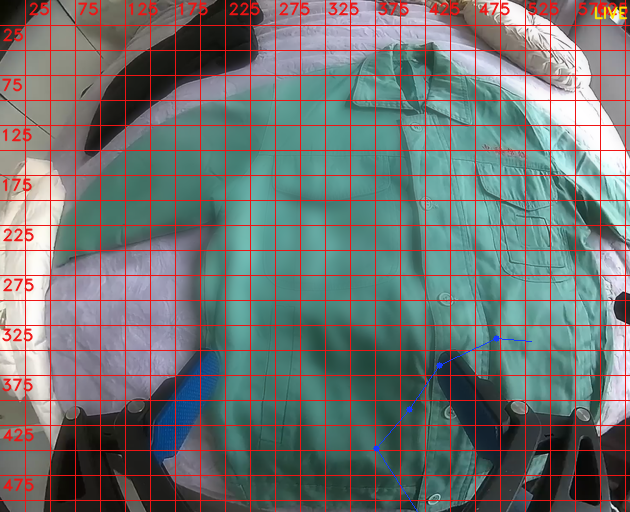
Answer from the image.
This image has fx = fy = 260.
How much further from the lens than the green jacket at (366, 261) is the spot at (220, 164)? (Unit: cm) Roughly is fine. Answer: The spot at (220, 164) sits 5 cm further back.
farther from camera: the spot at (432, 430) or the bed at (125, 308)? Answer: The bed at (125, 308) is further.
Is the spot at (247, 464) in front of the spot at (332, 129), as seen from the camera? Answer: yes
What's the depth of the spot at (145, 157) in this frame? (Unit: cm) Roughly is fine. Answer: About 37 cm from the camera.
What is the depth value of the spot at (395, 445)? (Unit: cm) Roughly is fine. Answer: That's 20 cm.
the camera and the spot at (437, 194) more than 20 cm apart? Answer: yes
